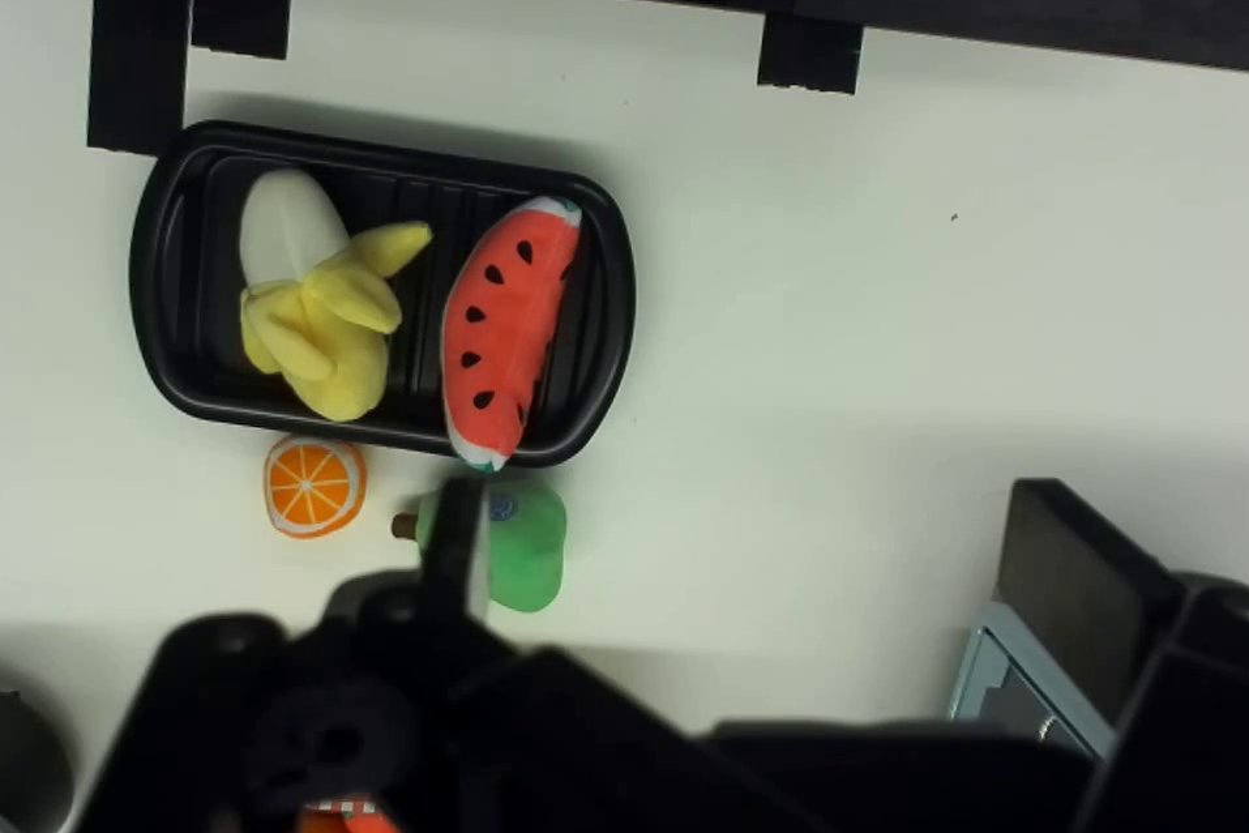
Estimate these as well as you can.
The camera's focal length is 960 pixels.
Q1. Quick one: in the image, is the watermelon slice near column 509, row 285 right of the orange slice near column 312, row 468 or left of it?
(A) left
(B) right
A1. (B) right

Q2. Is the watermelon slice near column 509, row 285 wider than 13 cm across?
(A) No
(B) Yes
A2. (A) No

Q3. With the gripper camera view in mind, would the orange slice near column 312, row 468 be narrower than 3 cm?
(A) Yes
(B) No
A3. (B) No

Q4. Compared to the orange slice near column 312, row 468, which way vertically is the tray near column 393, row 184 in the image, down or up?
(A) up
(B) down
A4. (A) up

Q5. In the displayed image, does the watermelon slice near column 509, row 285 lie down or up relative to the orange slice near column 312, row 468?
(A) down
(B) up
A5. (B) up

